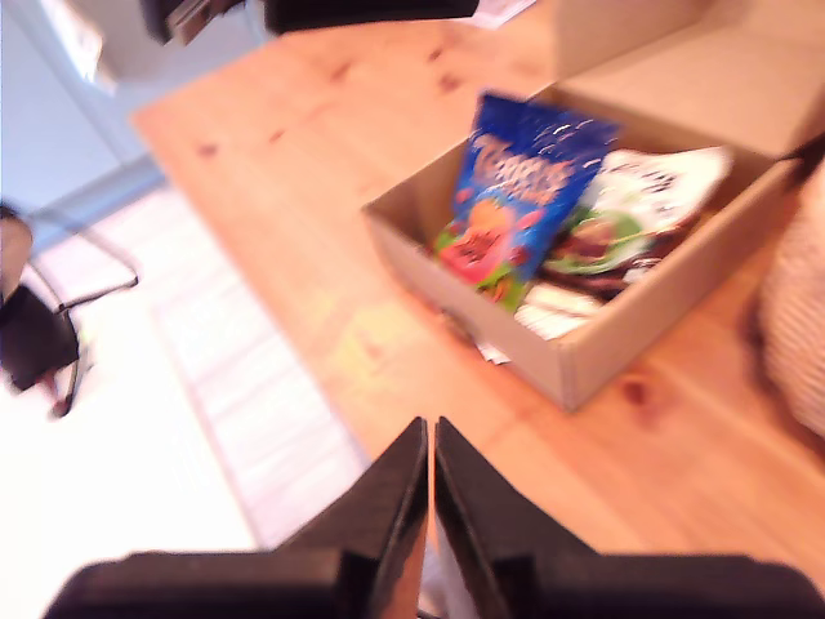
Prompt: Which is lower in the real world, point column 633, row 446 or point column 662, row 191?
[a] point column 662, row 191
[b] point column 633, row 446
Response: [b] point column 633, row 446

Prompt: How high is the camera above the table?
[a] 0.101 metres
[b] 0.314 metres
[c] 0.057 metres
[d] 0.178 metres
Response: [b] 0.314 metres

